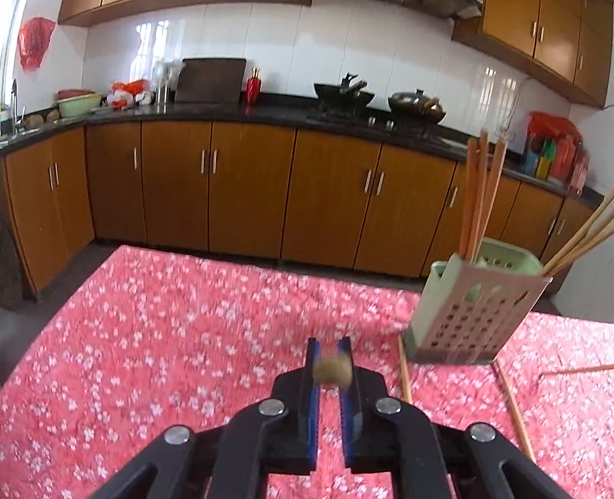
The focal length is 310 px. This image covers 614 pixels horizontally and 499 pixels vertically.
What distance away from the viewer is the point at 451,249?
1.544 meters

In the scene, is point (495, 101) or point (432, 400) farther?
point (495, 101)

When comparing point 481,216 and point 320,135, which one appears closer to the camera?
point 481,216

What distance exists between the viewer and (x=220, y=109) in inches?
53.95

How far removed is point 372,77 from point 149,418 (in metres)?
1.939

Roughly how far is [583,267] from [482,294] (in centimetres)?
204.2

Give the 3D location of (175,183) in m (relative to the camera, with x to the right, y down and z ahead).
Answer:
(-0.655, -0.335, 1.400)

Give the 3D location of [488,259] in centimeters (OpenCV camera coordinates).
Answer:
(21.3, 0.9, 31.6)

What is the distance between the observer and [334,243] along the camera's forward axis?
1.550m

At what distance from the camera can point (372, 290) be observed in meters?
0.445

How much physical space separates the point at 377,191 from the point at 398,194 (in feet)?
0.343

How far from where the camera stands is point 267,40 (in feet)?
5.069

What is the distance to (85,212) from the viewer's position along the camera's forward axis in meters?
1.420

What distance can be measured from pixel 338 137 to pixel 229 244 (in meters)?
0.765

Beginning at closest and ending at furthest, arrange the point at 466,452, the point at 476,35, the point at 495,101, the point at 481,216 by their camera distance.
the point at 466,452
the point at 481,216
the point at 476,35
the point at 495,101

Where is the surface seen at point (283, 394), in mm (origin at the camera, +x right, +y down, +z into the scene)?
(-7, 43, 85)

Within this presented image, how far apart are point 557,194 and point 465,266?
171.5cm

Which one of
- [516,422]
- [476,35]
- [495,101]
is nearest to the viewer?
[516,422]

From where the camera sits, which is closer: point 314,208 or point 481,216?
point 481,216

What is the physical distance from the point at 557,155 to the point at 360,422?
7.334ft

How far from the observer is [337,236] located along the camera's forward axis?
1527mm

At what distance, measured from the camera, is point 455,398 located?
0.282 meters

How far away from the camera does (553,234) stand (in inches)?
56.69
